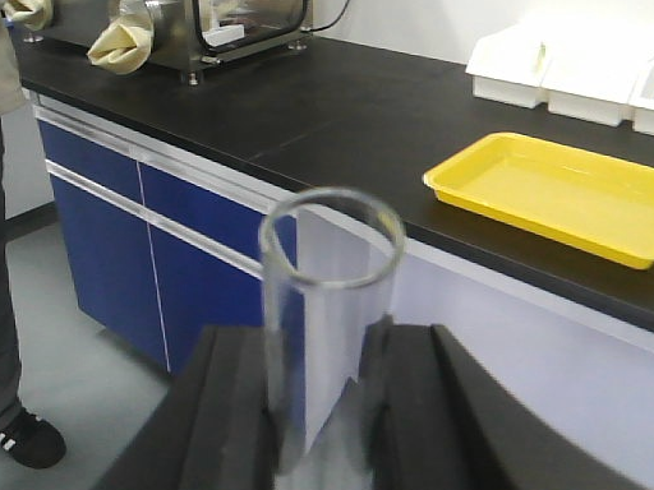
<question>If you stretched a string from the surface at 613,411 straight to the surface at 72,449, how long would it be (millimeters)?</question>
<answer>1199 millimeters</answer>
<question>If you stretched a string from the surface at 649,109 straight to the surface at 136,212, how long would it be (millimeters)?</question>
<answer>1019 millimeters</answer>
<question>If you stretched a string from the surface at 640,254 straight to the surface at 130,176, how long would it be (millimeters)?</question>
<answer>979 millimeters</answer>
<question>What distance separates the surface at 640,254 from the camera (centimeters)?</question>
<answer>73.6 centimeters</answer>
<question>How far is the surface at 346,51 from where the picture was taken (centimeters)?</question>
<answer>160.7 centimeters</answer>
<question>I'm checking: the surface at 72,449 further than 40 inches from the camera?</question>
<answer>yes</answer>
